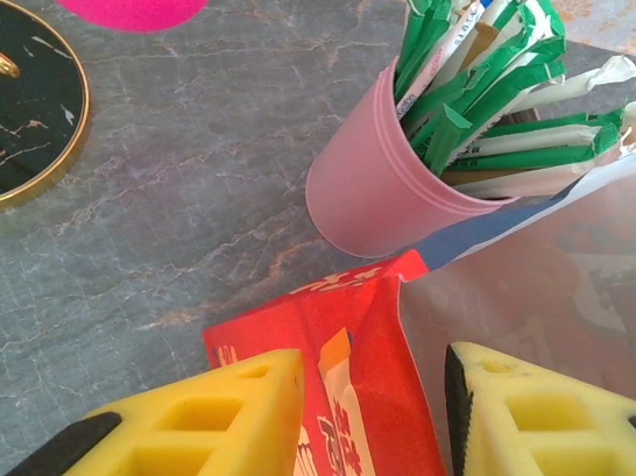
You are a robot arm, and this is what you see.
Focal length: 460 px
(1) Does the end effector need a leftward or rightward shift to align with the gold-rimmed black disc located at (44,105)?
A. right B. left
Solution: B.
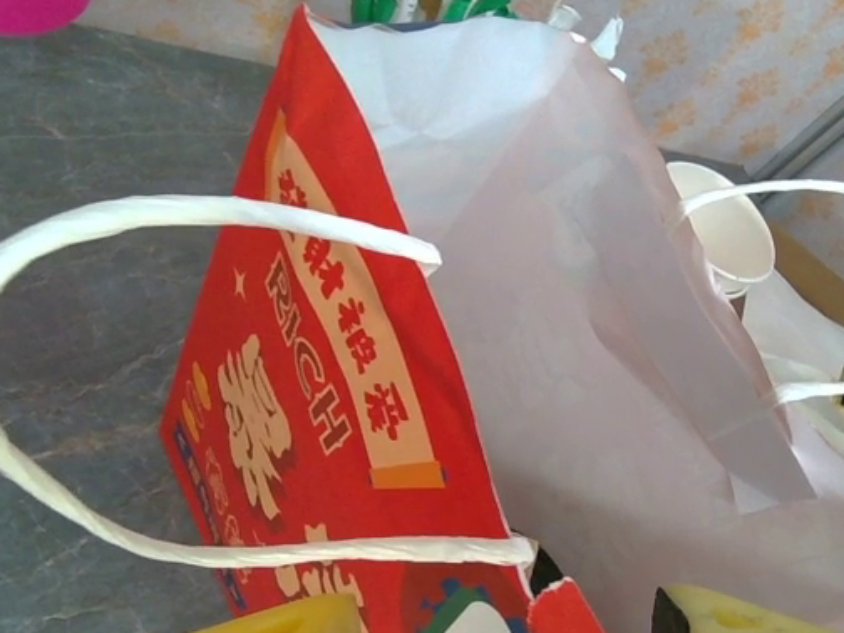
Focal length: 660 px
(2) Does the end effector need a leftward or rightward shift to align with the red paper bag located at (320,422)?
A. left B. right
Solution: A.
